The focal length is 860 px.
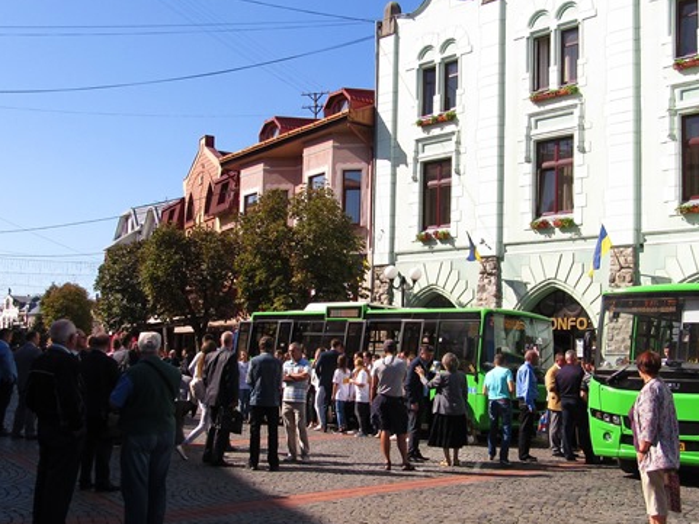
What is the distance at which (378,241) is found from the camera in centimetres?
3011

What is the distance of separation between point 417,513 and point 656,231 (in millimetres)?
15748

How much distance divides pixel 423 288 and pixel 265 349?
16.2 m

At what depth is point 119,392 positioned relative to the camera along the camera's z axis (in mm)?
7777

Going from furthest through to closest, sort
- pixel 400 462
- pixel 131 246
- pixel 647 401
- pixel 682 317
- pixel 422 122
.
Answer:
1. pixel 131 246
2. pixel 422 122
3. pixel 400 462
4. pixel 682 317
5. pixel 647 401

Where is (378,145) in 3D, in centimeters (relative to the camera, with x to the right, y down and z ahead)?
(105, -413, 3083)

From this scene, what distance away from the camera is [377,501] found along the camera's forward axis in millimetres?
9945

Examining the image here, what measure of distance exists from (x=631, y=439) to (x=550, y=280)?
13.6 meters

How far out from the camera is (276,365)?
490 inches

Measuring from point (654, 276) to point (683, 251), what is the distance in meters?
1.01

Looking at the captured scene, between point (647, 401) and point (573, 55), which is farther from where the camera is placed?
point (573, 55)

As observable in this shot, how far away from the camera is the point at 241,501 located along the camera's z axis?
32.6 feet

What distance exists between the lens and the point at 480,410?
16823 mm

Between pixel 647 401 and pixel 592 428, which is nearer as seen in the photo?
pixel 647 401

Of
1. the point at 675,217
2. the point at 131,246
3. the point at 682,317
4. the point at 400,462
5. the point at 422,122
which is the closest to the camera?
the point at 682,317

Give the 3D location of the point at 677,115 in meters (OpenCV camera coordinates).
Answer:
(8.67, -3.87, 22.55)

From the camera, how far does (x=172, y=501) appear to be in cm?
991

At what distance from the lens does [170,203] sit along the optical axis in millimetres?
58373

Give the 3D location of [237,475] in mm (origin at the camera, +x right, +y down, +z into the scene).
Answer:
(-1558, 2986, 12077)

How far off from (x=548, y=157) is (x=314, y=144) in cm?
1049

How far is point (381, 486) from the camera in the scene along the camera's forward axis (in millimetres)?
11103

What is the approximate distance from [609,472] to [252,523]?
649 centimetres

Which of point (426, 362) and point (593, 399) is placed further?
point (426, 362)
